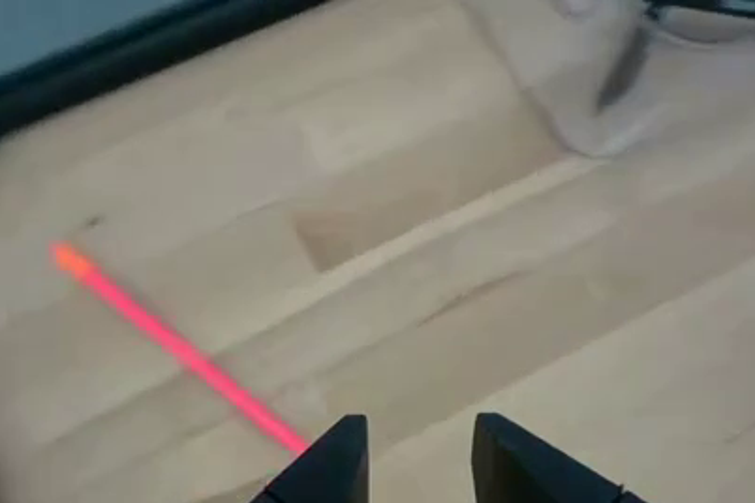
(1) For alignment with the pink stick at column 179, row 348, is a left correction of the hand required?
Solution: Yes.
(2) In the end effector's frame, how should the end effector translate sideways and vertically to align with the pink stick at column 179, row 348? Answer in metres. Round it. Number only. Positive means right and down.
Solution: -0.10, 0.05
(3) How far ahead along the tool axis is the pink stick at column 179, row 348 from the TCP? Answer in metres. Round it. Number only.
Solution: 0.19
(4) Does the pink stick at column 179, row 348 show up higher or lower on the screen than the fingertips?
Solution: Higher.
